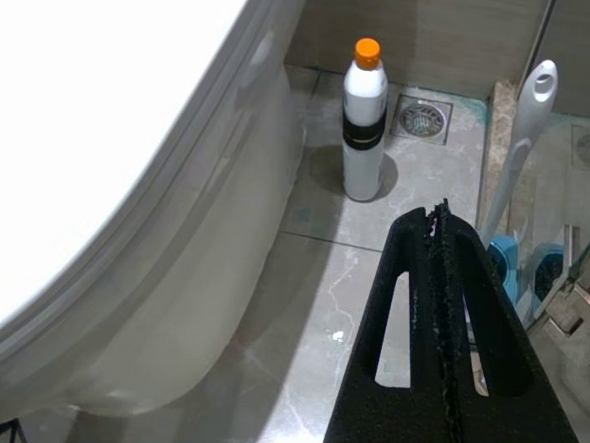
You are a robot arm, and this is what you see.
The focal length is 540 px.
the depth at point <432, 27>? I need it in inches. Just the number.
33.9
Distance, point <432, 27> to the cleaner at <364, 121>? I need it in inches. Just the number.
10.1
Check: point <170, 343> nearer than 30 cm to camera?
No.
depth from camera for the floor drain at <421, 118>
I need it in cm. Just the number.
93.9
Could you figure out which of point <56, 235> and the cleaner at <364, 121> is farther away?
cleaner at <364, 121>
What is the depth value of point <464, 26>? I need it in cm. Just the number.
84.1
